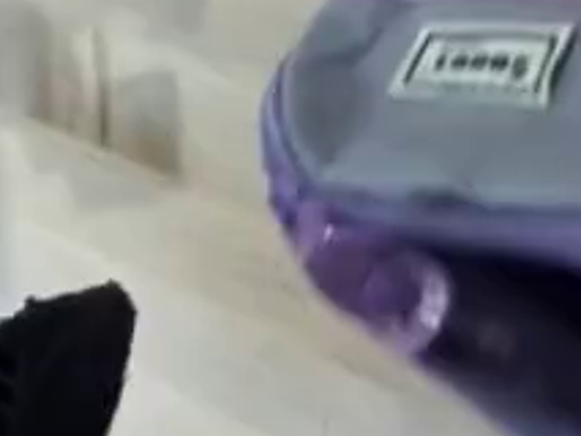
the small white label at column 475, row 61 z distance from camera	228 mm.
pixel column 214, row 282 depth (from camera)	374 mm.
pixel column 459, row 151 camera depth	217 mm.
